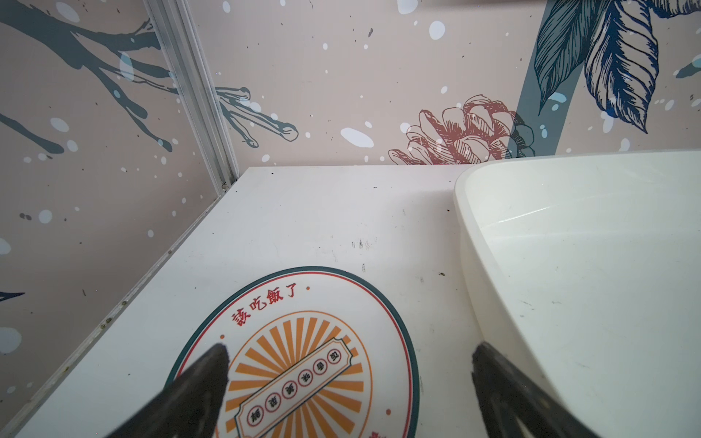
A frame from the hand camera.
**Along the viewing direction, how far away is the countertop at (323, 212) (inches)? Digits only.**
14.2

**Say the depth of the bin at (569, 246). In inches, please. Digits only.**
10.8

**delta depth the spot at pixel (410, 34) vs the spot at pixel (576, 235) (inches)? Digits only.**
3.9

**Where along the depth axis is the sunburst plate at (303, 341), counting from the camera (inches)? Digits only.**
8.1

